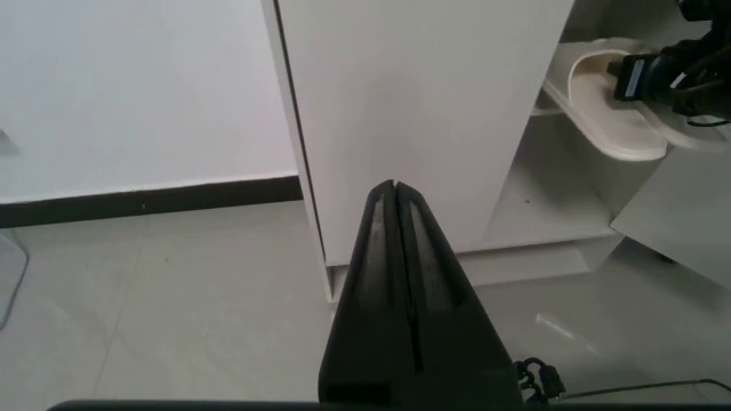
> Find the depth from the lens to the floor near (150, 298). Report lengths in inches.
22.5 in.
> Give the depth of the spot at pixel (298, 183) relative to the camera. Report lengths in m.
0.654 m.
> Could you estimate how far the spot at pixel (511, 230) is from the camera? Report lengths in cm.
48.9 cm.
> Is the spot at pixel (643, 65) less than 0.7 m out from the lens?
Yes.
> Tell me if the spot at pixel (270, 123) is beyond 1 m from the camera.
No.
